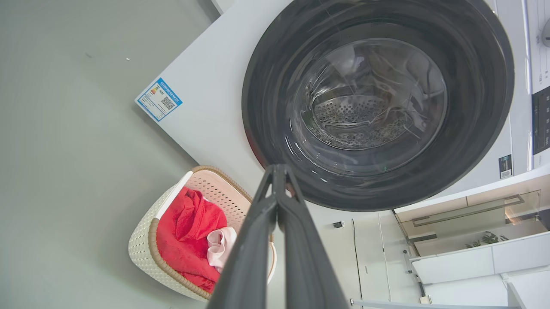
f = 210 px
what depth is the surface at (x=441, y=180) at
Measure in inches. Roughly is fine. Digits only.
18
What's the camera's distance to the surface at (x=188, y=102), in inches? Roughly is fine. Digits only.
19
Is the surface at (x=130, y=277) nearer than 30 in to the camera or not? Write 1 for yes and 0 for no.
1
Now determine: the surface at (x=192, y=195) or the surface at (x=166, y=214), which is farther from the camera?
surface at (x=192, y=195)
